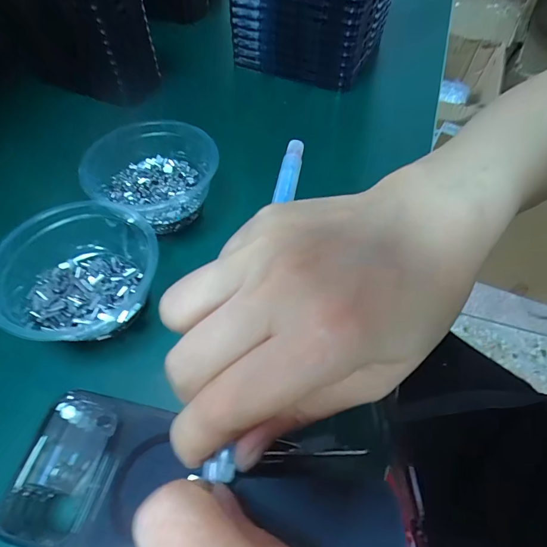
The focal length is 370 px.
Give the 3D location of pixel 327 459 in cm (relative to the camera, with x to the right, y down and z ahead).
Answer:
(2.1, 7.1, 14.3)

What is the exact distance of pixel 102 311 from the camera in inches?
10.87

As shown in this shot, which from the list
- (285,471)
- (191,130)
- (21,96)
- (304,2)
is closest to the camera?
(285,471)

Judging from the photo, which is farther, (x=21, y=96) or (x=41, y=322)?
(x=21, y=96)

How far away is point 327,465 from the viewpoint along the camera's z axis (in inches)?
5.52

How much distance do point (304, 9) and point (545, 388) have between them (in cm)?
115.6

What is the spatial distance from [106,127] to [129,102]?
6.4 cm

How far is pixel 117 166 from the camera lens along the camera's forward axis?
347mm

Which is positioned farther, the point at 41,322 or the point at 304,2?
the point at 304,2

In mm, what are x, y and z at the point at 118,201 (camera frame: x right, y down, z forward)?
(-136, -63, 328)

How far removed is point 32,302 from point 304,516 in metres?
0.242

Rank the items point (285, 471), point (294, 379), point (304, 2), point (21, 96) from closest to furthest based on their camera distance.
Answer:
1. point (294, 379)
2. point (285, 471)
3. point (304, 2)
4. point (21, 96)

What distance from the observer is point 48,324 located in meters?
0.262

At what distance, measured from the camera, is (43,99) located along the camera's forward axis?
47.8cm

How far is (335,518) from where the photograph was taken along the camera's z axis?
0.131 m

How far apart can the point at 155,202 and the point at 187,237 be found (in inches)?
1.63

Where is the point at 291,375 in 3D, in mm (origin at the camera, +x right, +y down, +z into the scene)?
(5, 30, 112)

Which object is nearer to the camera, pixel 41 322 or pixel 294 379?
pixel 294 379

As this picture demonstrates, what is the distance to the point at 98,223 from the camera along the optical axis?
28.3cm

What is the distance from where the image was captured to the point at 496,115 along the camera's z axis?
8.52 inches

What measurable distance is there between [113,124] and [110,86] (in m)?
0.062

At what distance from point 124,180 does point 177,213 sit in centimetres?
6.4

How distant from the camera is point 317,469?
0.138 m
